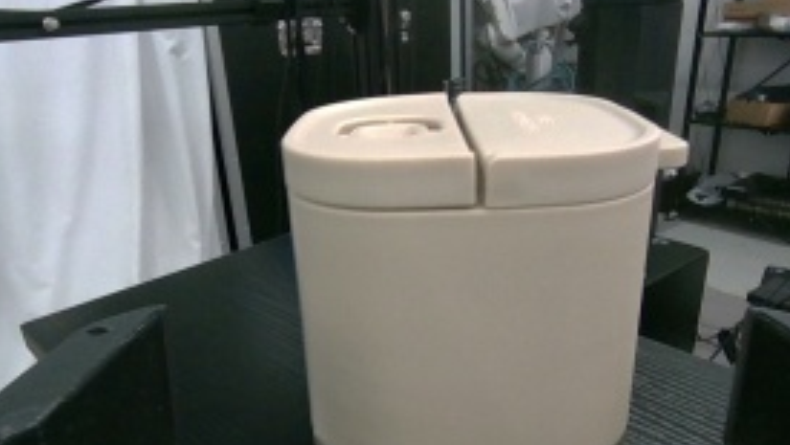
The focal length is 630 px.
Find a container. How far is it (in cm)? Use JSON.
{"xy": [472, 202], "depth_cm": 8.4}
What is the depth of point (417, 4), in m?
2.23
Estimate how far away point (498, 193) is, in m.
0.08
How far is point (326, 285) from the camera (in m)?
0.10
